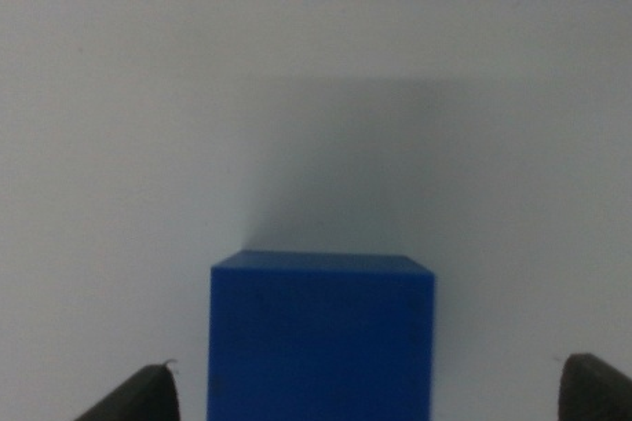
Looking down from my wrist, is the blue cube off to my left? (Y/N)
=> Y
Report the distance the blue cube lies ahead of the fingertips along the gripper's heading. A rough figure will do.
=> 1 inch
